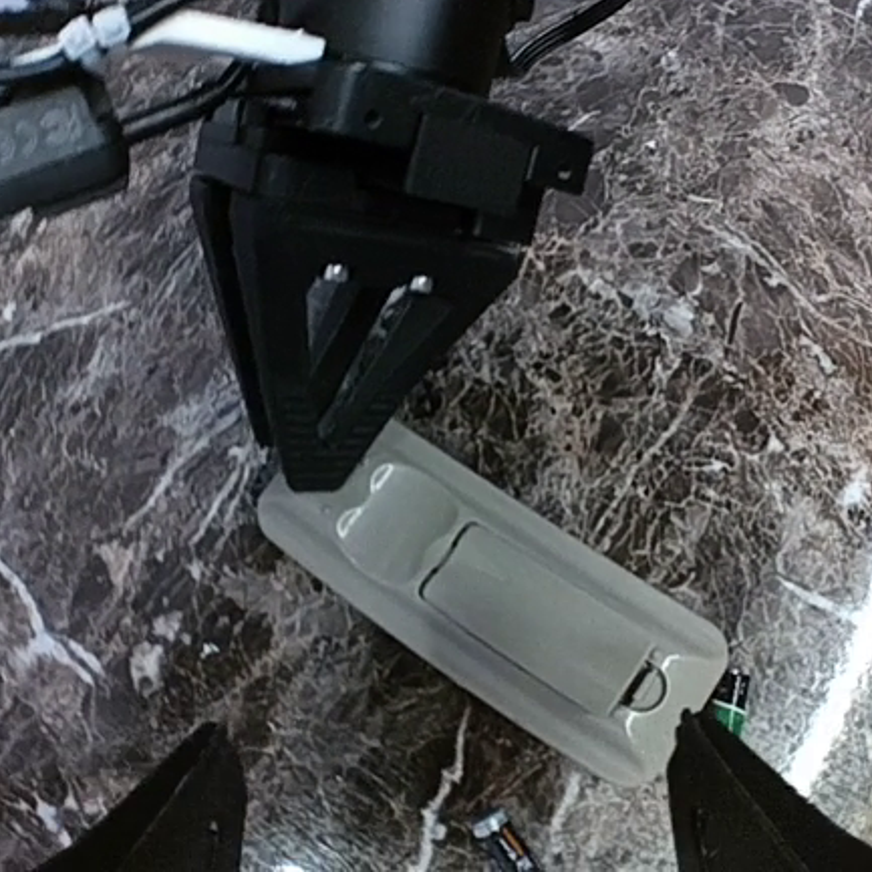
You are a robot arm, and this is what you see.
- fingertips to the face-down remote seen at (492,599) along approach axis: 6.7 cm
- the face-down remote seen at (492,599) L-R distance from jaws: 0.9 cm right
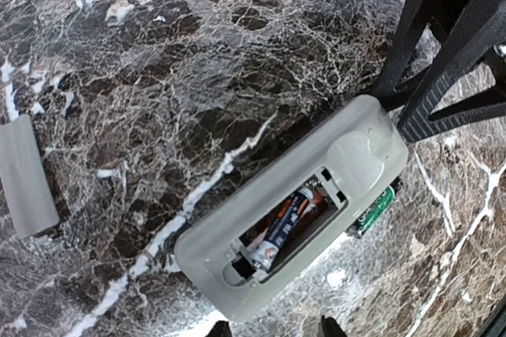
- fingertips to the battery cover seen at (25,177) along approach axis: 3.9 cm
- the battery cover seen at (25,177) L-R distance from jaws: 11.2 cm left
